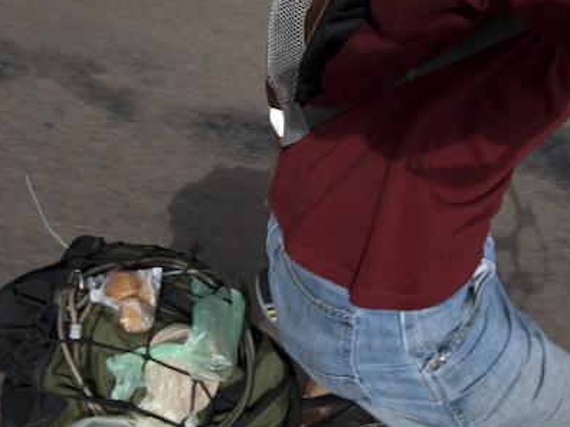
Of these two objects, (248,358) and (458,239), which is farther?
(248,358)

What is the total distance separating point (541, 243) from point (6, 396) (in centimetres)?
248

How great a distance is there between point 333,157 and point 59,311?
657 millimetres

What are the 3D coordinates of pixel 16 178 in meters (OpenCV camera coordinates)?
(-1.05, -0.14, 3.48)

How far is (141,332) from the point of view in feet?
5.57

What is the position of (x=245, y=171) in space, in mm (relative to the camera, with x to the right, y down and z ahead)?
(-165, -174, 3711)

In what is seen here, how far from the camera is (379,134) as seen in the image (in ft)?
4.33

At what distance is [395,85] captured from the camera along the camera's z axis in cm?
128

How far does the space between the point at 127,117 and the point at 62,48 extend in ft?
2.13

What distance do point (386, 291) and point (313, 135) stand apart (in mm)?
272

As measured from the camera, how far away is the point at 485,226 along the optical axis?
1473 mm

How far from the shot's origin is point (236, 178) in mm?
3678

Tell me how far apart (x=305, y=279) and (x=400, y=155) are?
32 centimetres

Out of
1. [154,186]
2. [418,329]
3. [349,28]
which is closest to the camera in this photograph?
[349,28]

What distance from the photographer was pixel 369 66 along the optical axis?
4.01 feet

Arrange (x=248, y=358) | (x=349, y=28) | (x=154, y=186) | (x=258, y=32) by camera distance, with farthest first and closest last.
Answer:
(x=258, y=32) > (x=154, y=186) > (x=248, y=358) > (x=349, y=28)

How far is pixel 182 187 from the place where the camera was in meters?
3.60

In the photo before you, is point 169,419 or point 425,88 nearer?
point 425,88

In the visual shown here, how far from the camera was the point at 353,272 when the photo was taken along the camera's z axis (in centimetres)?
142

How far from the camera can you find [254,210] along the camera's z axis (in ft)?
11.6

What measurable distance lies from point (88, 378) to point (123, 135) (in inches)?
88.6

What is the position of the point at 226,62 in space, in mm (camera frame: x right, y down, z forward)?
(-289, -748, 4406)

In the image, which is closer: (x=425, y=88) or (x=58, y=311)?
(x=425, y=88)
